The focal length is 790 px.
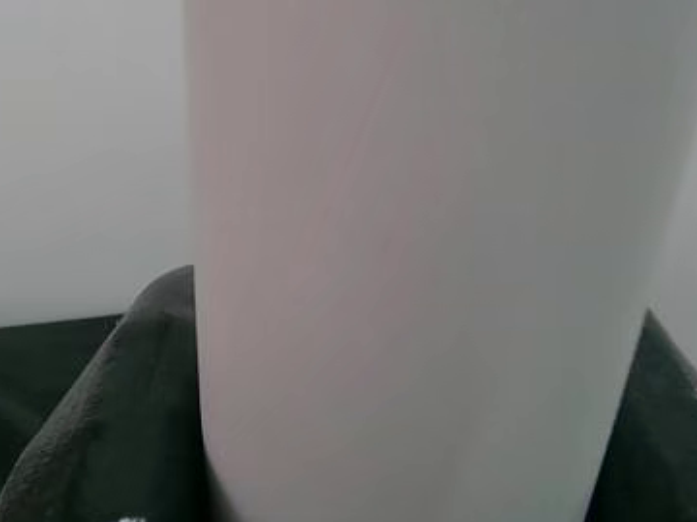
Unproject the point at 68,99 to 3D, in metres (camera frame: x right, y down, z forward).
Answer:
(-0.180, -0.104, 0.493)

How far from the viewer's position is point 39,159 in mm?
501

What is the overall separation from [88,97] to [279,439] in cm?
48.8

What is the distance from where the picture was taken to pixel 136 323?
0.070 metres

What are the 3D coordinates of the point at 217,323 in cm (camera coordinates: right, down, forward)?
(-1.0, 0.5, 5.7)

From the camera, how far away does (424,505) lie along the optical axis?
0.057 metres

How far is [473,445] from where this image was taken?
0.056 meters

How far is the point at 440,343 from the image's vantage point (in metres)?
0.053

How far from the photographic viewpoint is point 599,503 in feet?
0.211

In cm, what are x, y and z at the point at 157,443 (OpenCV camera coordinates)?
(-1.4, 1.4, 5.9)

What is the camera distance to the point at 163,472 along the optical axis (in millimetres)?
57

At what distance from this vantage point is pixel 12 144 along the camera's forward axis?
487mm

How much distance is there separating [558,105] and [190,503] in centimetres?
3.9

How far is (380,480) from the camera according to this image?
56 millimetres

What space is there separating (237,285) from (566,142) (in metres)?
0.025
